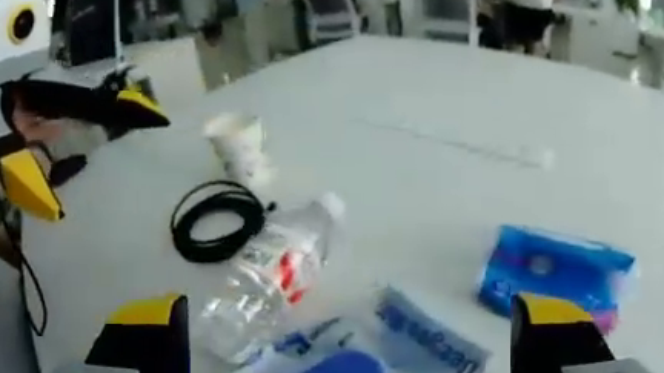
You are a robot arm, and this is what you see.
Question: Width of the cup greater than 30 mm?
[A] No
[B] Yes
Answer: B

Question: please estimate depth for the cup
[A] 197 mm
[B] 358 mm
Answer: B

